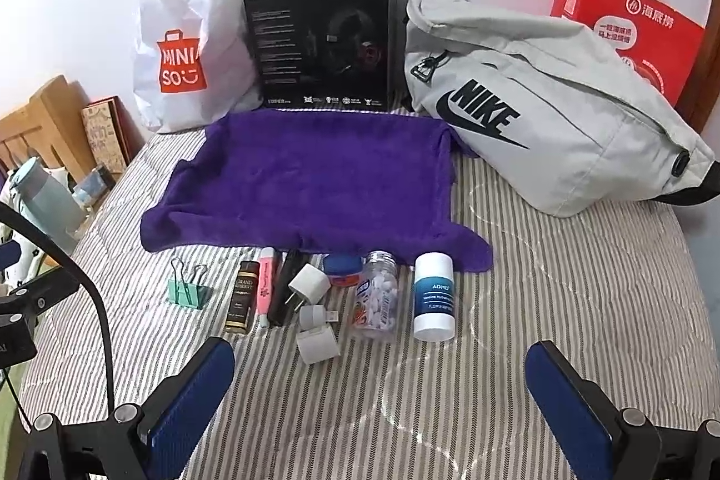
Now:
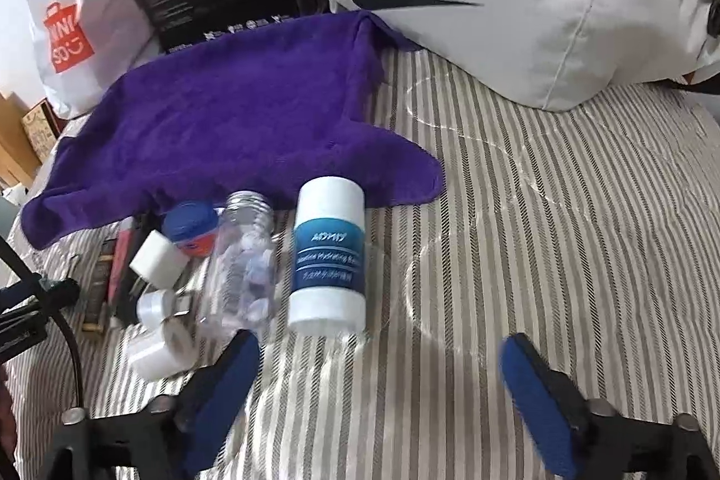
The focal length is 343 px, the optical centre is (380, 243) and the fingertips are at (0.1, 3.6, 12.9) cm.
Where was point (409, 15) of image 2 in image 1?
[479, 137]
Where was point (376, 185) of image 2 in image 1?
[457, 259]
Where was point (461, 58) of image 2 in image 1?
[508, 176]
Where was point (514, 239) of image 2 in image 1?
[528, 298]
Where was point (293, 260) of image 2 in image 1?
[413, 296]
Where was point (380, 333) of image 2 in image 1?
[457, 341]
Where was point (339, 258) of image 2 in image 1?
[447, 299]
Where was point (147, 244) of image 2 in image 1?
[304, 273]
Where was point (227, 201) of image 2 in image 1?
[369, 256]
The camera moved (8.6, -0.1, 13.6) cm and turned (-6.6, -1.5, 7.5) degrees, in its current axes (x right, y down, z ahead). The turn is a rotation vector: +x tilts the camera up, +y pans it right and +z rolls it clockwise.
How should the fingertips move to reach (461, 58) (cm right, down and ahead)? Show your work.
Match in image 1: (508, 176)
Lens distortion: too large to triangulate
Depth by eye ~ 23.5 cm
Right of the camera ~ 6.4 cm
Down from the camera ~ -14.6 cm
Offset = (right, down, depth) - fingertips = (6.4, -14.6, 23.5) - (0.1, 3.6, 12.9) = (6.3, -18.2, 10.6) cm
If I closed now, would that point be between the fingertips? no
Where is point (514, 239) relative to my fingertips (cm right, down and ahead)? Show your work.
Match in image 1: (528, 298)
Lens distortion: too large to triangulate
Depth by eye ~ 18.0 cm
Right of the camera ~ 7.4 cm
Down from the camera ~ -0.3 cm
Offset = (right, down, depth) - fingertips = (7.4, -0.3, 18.0) - (0.1, 3.6, 12.9) = (7.3, -3.9, 5.1) cm
If I closed now, would that point be between the fingertips? no
